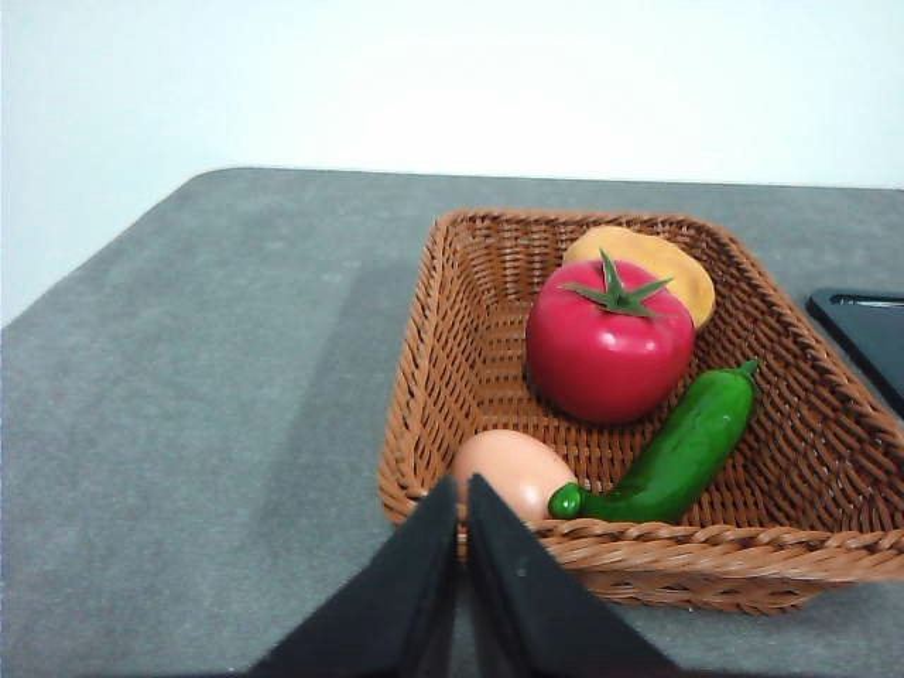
Operator: Assuming x increases rightward, does the tomato at [608, 353] have a smaller x-coordinate than the image's centre pixel?
Robot: no
Operator: Is the x-value of the green pepper at [670, 473] larger than that of the egg at [523, 469] in the image?
Robot: yes
Operator: Would a small leftward shift of the gripper, as seen by the wrist camera, take it toward or away from the tomato at [608, 353]?
Robot: away from
Operator: Which direction, right or left, do you sweep the green pepper at [670, 473] to get it closer to the gripper, as the camera sees it?
Robot: left
Operator: If the gripper always grabs whichever remaining object is closest to the camera, would it grab the egg at [523, 469] earlier than the yellow fruit at [657, 254]?
Robot: yes
